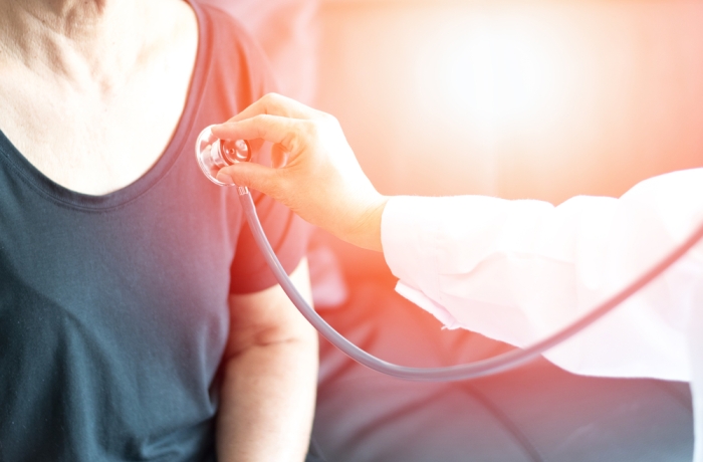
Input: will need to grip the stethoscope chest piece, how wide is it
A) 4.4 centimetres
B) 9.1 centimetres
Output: A
